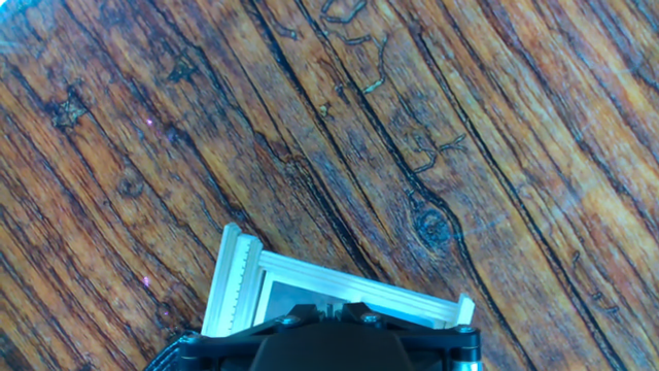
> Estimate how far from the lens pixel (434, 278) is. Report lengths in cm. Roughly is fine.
Pixel (434, 278) sits about 28 cm away.
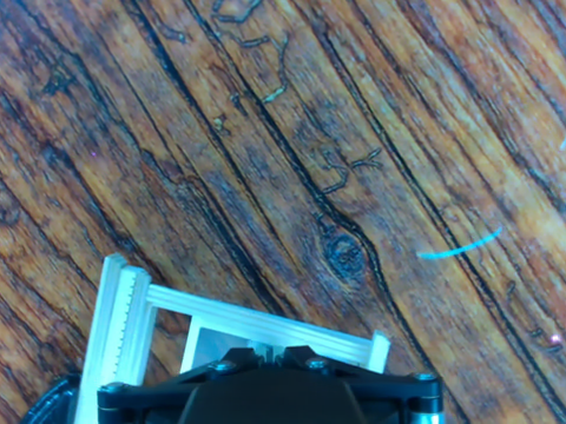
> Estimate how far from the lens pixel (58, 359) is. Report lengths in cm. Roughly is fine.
Pixel (58, 359) sits about 30 cm away.
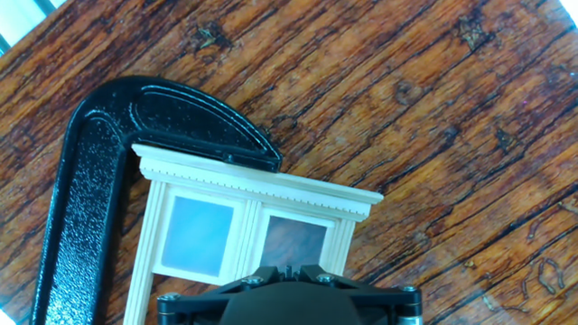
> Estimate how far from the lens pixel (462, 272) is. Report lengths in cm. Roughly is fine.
Pixel (462, 272) sits about 29 cm away.
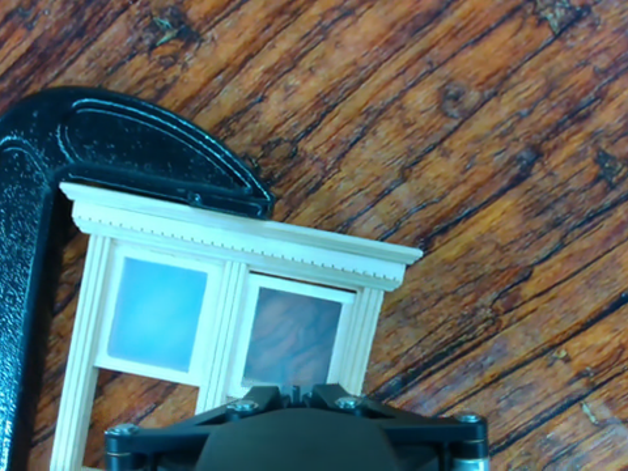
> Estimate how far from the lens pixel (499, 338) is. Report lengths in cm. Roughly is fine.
Pixel (499, 338) sits about 29 cm away.
